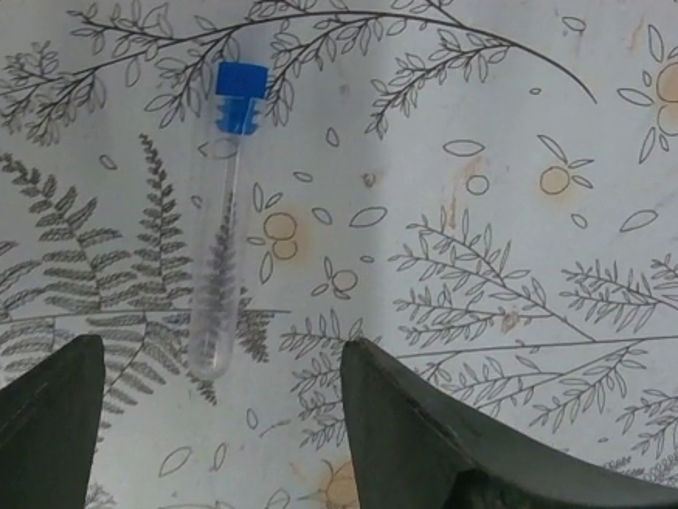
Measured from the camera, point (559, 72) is 195 mm away.
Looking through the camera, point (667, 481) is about 234 mm away.
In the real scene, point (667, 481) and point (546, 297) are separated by 80 mm, point to point.
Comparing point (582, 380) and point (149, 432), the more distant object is point (582, 380).
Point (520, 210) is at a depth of 201 mm.
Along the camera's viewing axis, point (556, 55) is 193 mm out.
